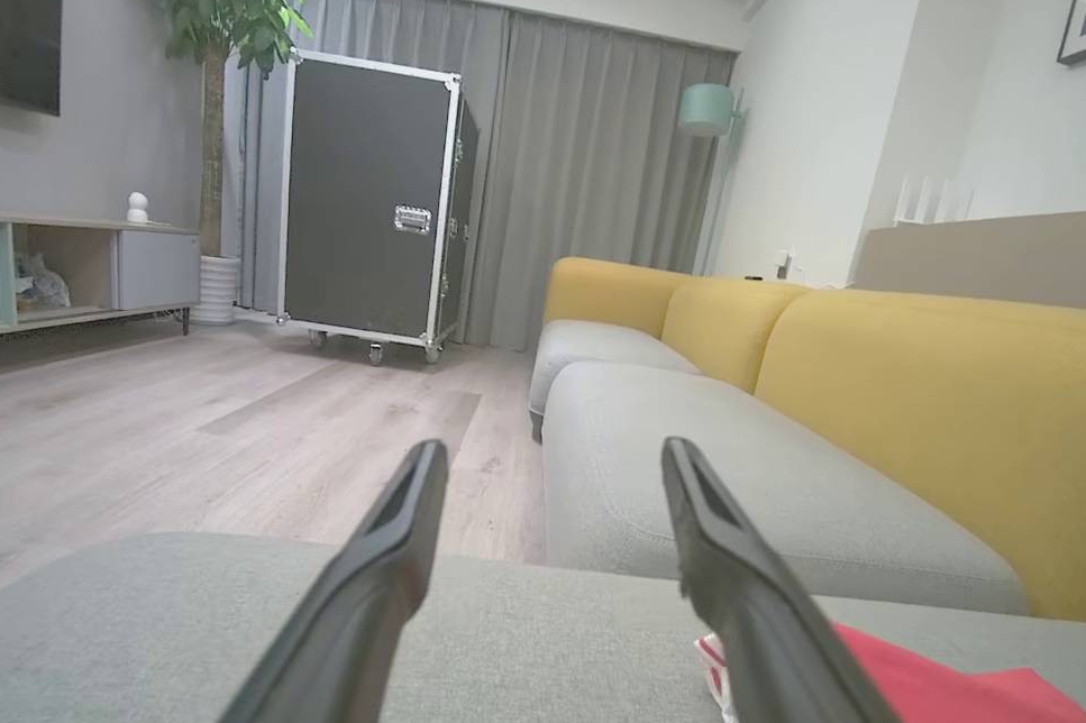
**Judging by the image, how wide do you think the black wheeled case is? Answer in a sentence.**
The width of the black wheeled case is 0.73 m.

**How long would the black wheeled case be if I held it up to a ruler? Answer in a sentence.**
At its longest, the black wheeled case measures roughly 1.17 m.

**Can you tell me which is farther away, the black wheeled case or the yellow-backed grey sofa? Answer in a sentence.**
Ranking the black wheeled case and the yellow-backed grey sofa by depth, the farther comes out as the black wheeled case.

